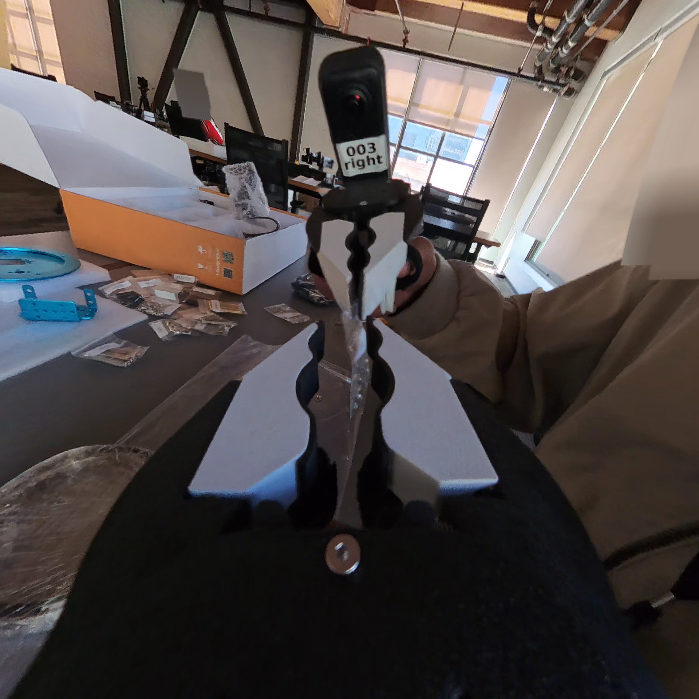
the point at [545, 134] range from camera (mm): 4820
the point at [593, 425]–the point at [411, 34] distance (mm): 6773
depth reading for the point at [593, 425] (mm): 268
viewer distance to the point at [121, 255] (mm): 465
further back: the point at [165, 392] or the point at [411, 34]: point at [411, 34]
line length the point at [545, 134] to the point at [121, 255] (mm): 6572
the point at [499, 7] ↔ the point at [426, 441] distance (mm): 6068
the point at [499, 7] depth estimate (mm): 3770
